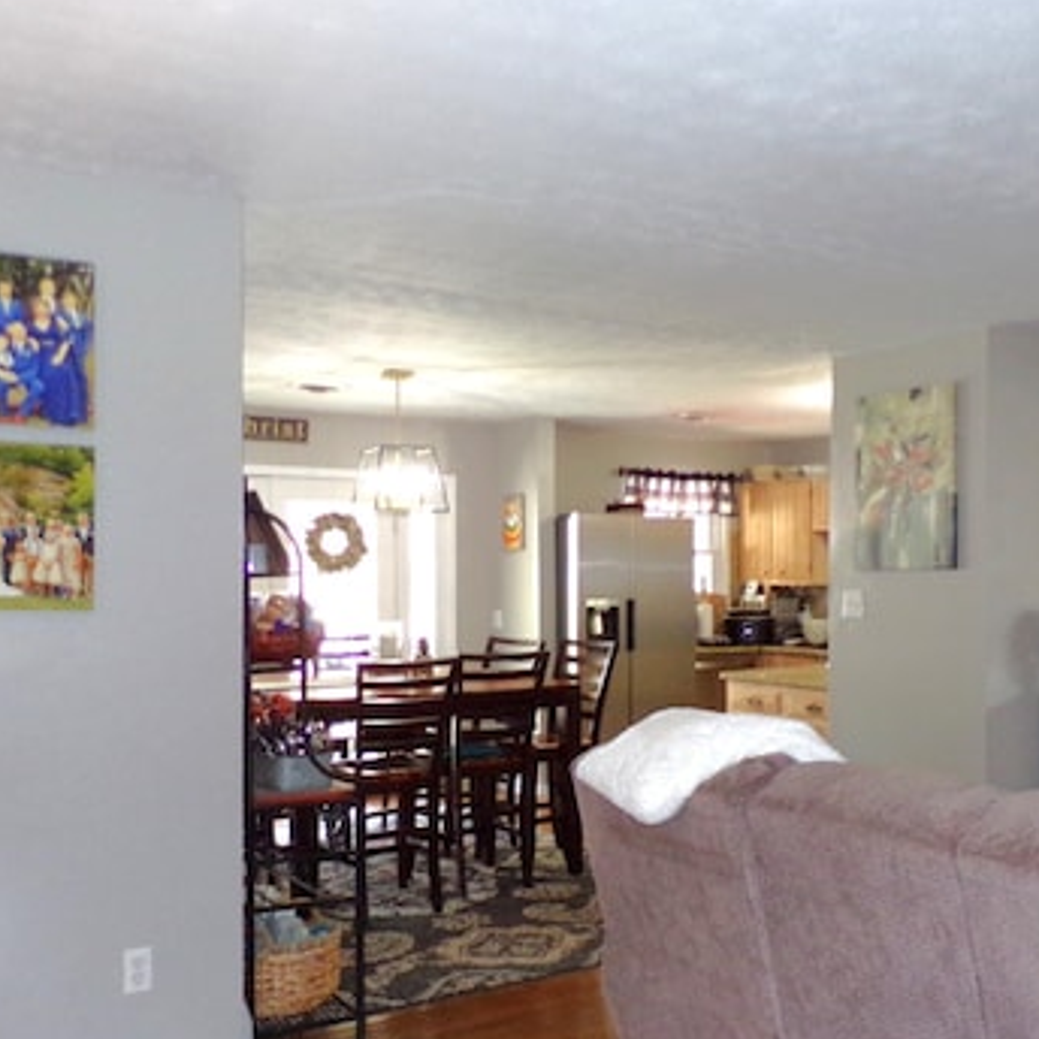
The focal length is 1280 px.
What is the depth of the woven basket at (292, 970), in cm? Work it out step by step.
Endpoints: (338, 930), (257, 1019)
True size ≈ 34.0 cm
Apparent size = √((338 - 257)² + (1019 - 930)²) = 120 px
Depth = focal length · true size / apparent size = 1280 · 34.0 / 120 = 362.7 cm
